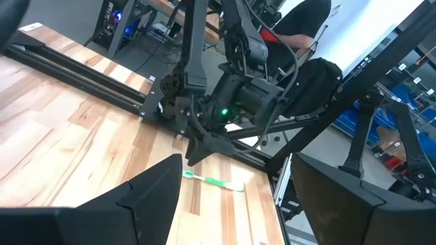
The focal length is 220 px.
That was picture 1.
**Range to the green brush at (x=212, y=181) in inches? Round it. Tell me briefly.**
21 inches, roughly.

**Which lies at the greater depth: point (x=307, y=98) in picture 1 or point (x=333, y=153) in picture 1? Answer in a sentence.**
Point (x=333, y=153) in picture 1 is further away.

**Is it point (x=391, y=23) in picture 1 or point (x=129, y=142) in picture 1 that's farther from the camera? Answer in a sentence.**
That's point (x=391, y=23) in picture 1.

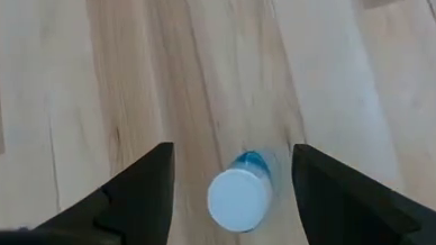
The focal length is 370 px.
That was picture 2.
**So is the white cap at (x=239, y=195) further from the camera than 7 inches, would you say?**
No.

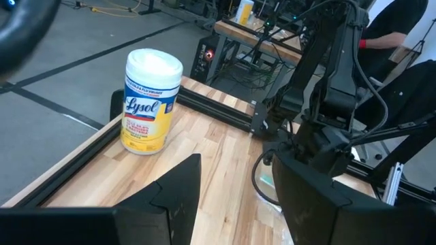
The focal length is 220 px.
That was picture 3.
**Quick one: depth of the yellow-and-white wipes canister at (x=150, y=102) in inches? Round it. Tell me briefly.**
About 16 inches from the camera.

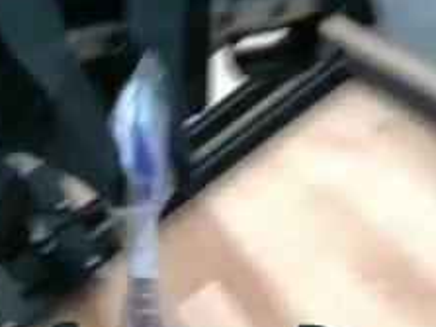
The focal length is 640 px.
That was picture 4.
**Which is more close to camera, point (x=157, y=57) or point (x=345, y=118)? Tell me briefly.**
Closer: point (x=157, y=57)

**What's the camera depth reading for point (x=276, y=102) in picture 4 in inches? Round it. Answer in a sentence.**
Point (x=276, y=102) in picture 4 sits about 26 inches away.

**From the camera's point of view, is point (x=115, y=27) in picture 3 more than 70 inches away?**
Yes.

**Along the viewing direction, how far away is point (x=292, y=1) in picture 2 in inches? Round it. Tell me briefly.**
Looks like 9 inches.

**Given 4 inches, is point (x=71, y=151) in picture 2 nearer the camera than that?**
No.

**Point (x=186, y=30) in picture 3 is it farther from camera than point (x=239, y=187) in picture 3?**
Yes.

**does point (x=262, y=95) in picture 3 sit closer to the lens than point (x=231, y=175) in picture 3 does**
No.

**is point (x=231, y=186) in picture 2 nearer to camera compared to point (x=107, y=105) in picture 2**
Yes.

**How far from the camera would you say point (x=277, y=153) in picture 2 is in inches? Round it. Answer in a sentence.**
I'd estimate 9 inches.

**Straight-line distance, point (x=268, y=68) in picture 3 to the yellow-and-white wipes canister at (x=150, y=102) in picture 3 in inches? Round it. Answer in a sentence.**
That's roughly 114 inches.

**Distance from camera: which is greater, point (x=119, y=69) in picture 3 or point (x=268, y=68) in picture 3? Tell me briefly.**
Point (x=268, y=68) in picture 3.

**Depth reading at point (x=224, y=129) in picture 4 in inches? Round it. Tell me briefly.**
27 inches or so.

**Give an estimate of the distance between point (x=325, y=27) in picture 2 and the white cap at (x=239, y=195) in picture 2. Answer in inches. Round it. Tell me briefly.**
About 5 inches.

